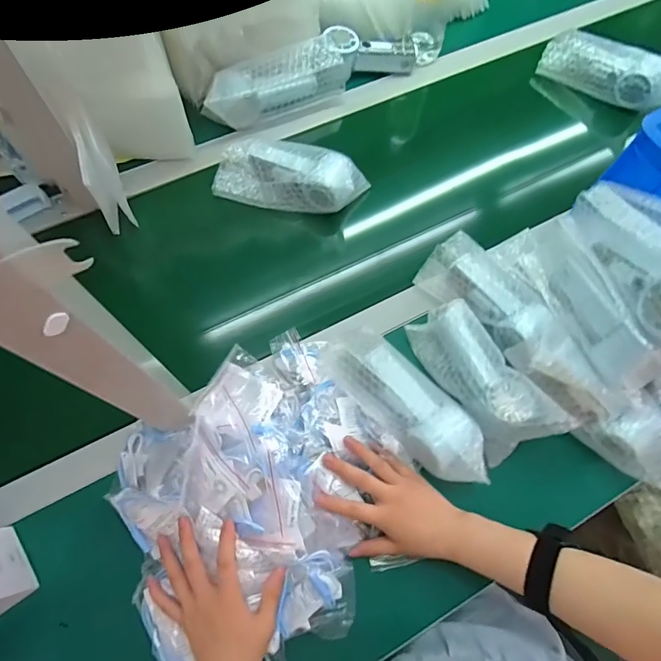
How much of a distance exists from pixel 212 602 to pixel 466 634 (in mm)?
244

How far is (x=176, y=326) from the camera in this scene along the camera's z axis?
84.8cm

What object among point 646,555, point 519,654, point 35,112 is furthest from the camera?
point 646,555

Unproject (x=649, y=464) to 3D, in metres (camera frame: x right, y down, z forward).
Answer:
(0.346, 0.145, 0.482)

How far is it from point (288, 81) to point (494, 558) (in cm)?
65.4

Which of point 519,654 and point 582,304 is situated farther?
point 582,304

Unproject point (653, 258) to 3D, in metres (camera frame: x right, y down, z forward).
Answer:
(0.316, -0.070, 0.435)

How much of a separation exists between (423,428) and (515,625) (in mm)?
203

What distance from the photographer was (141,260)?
775 millimetres

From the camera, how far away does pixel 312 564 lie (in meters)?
0.446

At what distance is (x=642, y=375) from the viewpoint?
0.450 meters

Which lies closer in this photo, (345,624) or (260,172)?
(345,624)

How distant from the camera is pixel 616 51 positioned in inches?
27.94

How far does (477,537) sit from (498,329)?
0.242 meters

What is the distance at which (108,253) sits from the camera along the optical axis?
73.2cm

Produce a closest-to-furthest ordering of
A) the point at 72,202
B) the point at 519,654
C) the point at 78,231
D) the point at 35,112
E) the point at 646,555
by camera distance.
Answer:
the point at 519,654 → the point at 35,112 → the point at 72,202 → the point at 78,231 → the point at 646,555

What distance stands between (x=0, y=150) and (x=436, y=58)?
667 mm

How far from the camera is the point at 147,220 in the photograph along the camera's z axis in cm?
76.3

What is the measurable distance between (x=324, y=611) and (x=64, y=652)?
331 mm

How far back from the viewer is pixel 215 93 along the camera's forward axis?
0.622 meters

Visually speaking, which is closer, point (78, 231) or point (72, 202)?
point (72, 202)

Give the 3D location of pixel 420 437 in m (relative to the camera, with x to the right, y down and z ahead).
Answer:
(0.096, 0.115, 0.477)

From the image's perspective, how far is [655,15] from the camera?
4.310 ft
